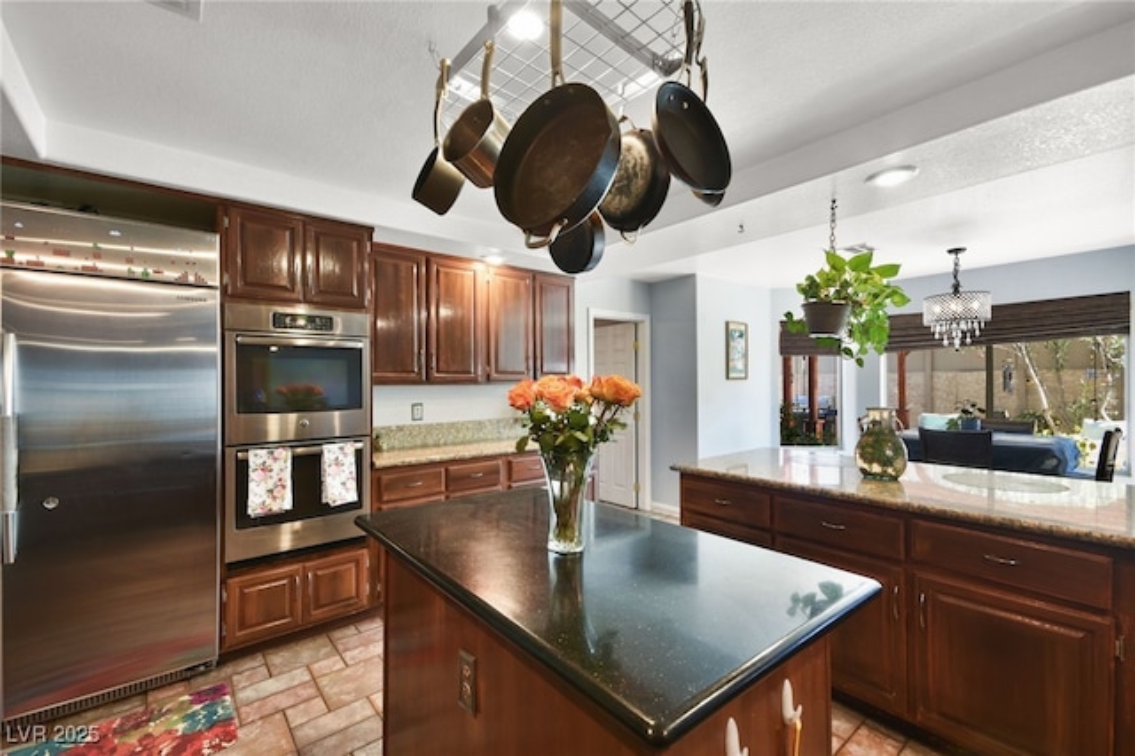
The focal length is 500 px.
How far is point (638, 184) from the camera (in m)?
1.32
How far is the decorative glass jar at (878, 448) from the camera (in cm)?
225.8
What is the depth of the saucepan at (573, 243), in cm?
151.5
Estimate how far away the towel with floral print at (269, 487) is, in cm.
260.4
